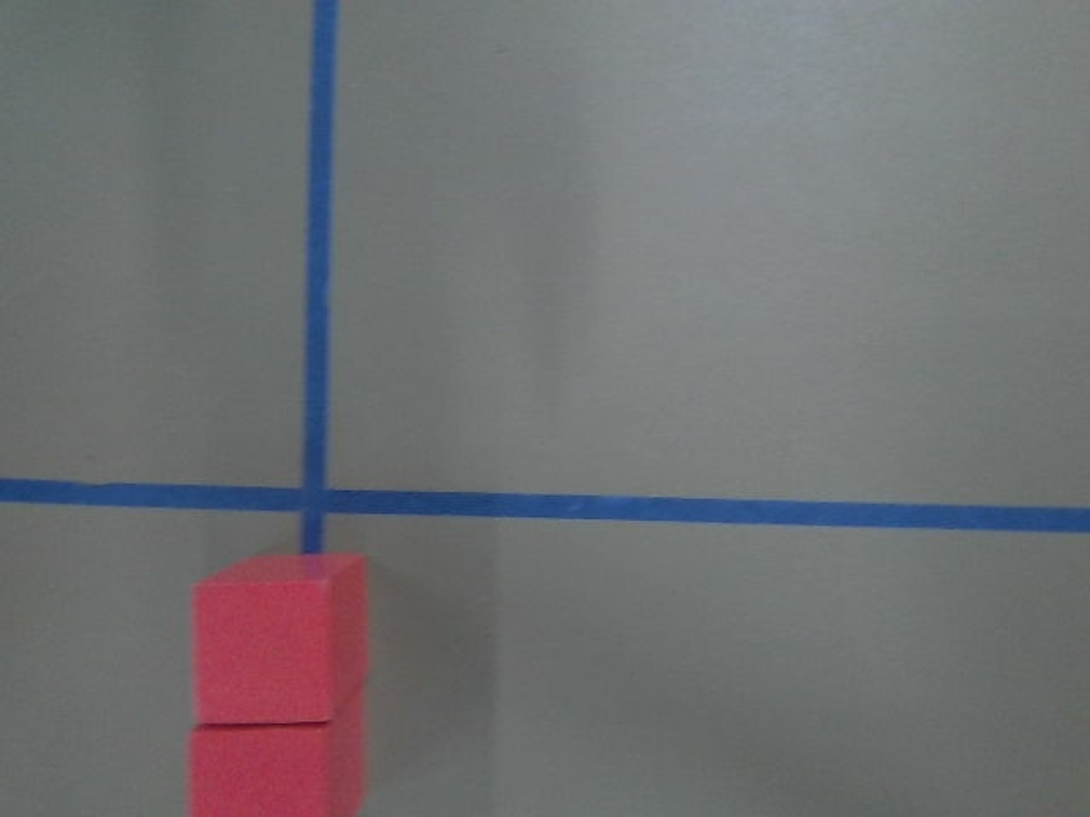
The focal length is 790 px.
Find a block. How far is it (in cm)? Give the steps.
Location: (278, 620)
Edge pixels: (195, 640), (365, 637)
Apparent size = sqrt((365 - 195)^2 + (640 - 637)^2) = 170 px
Actual size ≈ 6.5 cm
Depth = focal length * actual size / apparent size = 790 * 6.5 / 170 = 30.2 cm
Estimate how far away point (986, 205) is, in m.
0.317
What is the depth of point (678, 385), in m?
0.323
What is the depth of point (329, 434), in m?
0.329
